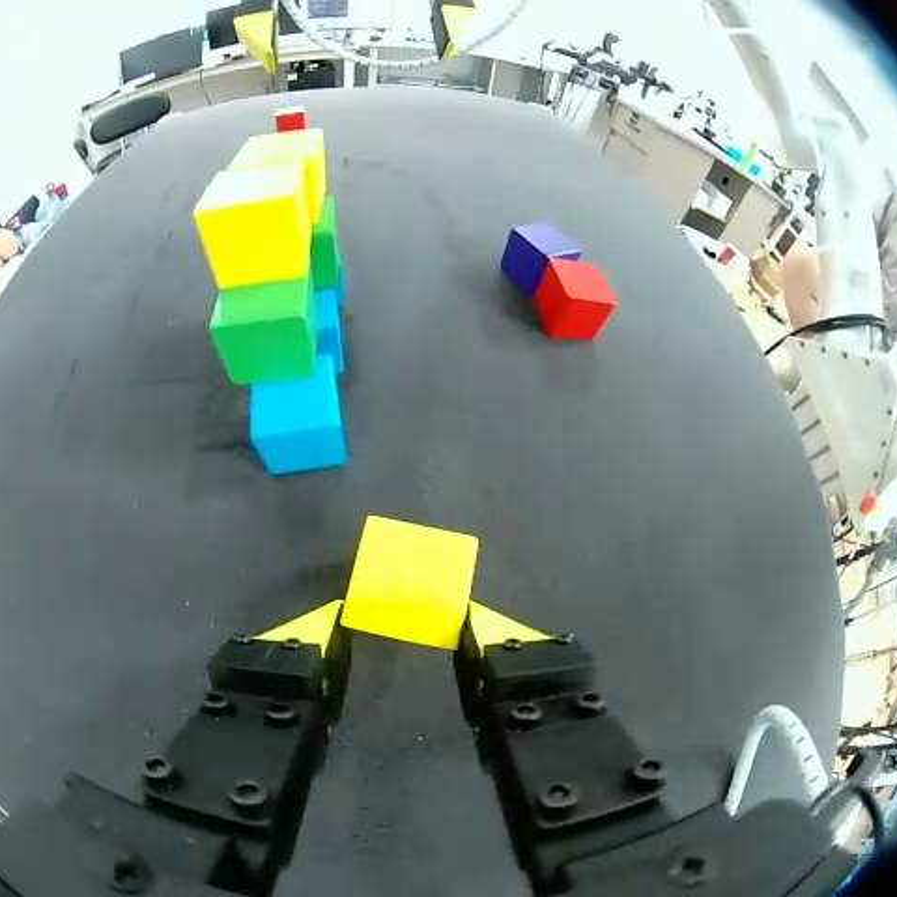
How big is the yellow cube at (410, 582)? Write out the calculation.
Real size ≈ 3.1 cm
Opposite edges: (354, 571), (470, 595)
Size in the image = √((470 − 354)² + (595 − 571)²) = 118 px
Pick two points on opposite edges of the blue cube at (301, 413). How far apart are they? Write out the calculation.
Real size ≈ 3.0 cm
Opposite edges: (250, 421), (339, 408)
Size in the image = √((339 − 250)² + (421 − 408)²) = 90 px
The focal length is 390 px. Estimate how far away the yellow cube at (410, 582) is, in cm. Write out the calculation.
Depth = focal length × real size ÷ size in the image = 390 × 3.1 ÷ 118 = 10.2 cm
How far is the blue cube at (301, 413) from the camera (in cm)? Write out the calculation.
Depth = focal length × real size ÷ size in the image = 390 × 3.0 ÷ 90 = 13.0 cm
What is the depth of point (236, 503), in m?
0.142
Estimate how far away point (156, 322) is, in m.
0.180
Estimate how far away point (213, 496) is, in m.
0.142
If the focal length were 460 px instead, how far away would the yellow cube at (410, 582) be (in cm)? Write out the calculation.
Depth = focal length × real size ÷ size in the image = 460 × 3.1 ÷ 118 = 12.1 cm
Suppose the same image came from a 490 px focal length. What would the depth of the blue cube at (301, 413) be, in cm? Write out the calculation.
Depth = focal length × real size ÷ size in the image = 490 × 3.0 ÷ 90 = 16.3 cm
